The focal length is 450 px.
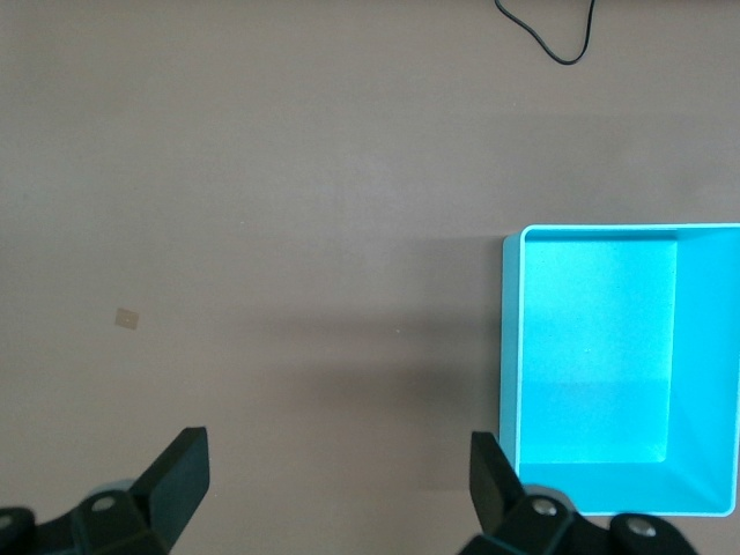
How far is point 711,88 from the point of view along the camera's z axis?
55.0cm

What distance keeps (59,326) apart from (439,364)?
0.501 metres

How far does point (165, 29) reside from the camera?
0.553 meters

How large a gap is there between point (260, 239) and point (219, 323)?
0.398 feet

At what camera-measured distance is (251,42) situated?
21.77 inches

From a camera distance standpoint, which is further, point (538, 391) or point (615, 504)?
point (538, 391)

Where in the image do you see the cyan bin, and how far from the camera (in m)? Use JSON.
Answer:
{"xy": [612, 369], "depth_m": 0.574}

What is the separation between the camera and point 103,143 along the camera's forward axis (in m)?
0.565

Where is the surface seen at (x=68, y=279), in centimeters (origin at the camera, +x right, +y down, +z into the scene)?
(-39.7, 0.0, 57.8)

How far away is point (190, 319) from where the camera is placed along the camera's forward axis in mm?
580

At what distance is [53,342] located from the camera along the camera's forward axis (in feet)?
1.918

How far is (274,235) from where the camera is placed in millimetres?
570

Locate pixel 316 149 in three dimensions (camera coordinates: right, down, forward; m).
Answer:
(-0.071, -0.163, 0.562)

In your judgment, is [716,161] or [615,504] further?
[716,161]

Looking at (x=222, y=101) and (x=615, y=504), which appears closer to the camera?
(x=615, y=504)

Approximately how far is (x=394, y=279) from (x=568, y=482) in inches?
13.00

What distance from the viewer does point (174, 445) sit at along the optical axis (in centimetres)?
13.5

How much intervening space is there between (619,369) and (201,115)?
2.047 ft
